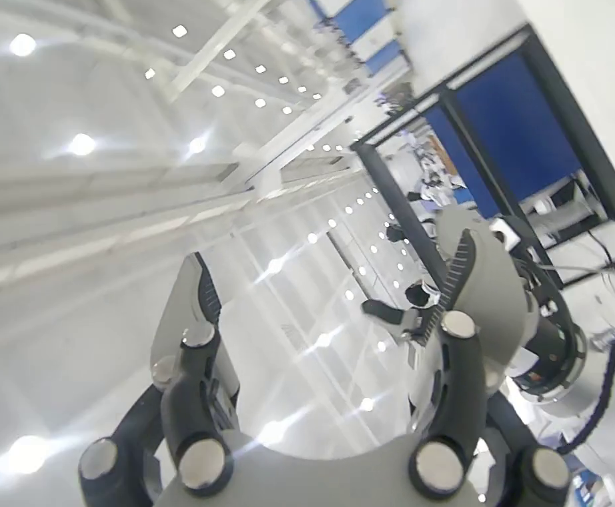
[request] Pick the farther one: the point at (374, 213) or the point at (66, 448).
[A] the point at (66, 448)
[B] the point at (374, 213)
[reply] B
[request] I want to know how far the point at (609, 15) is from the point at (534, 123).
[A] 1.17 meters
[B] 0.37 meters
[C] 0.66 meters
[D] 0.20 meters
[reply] A
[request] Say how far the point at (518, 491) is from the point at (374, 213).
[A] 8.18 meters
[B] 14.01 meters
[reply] A
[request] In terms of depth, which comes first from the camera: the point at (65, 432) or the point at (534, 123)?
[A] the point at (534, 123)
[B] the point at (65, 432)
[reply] A
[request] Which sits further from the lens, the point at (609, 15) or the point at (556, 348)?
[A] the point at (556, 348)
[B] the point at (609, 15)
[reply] B
